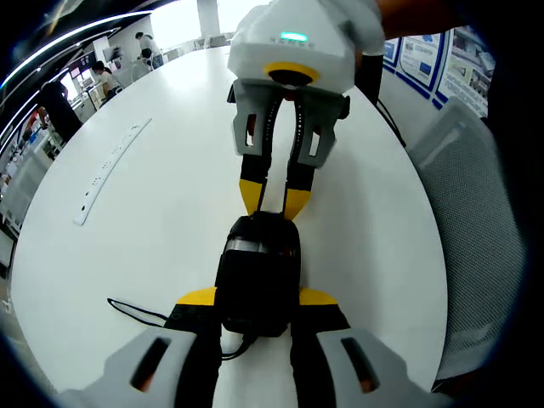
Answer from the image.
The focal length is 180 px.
So how far away from us is the case at (258, 271) in this picture?
(A) 4 cm
(B) 8 cm
(B) 8 cm

So how far away from us is the surface at (264, 122) in this picture?
(A) 13 cm
(B) 7 cm
(A) 13 cm

So how far away from us is the surface at (368, 189) in this picture?
(A) 21 cm
(B) 32 cm
(A) 21 cm

So how far away from us is the surface at (208, 160) in this picture?
(A) 15 cm
(B) 24 cm
(B) 24 cm

So how far away from us is the surface at (320, 146) in this picture?
(A) 20 cm
(B) 13 cm
(C) 30 cm
(D) 45 cm
(B) 13 cm

So how far away from us is the surface at (265, 124) in this picture?
(A) 13 cm
(B) 21 cm
(A) 13 cm

Is the surface at (199, 208) in excess of 8 cm from the lens?
(A) No
(B) Yes
(B) Yes

